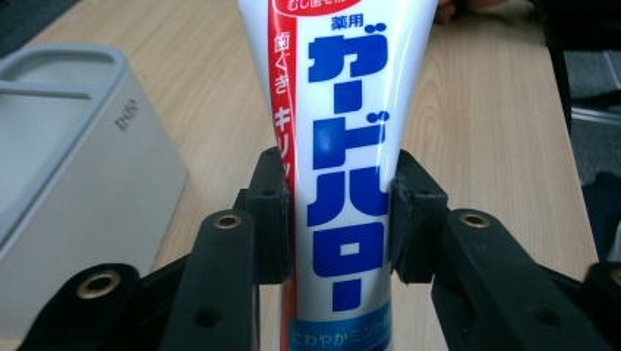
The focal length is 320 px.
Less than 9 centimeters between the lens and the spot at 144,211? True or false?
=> False
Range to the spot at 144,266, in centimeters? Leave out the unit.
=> 20.7
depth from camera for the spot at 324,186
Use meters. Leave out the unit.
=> 0.087
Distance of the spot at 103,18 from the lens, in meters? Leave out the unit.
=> 0.423
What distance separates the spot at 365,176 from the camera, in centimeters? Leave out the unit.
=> 8.7
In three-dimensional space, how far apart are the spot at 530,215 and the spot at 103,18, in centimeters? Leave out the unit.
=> 53.9
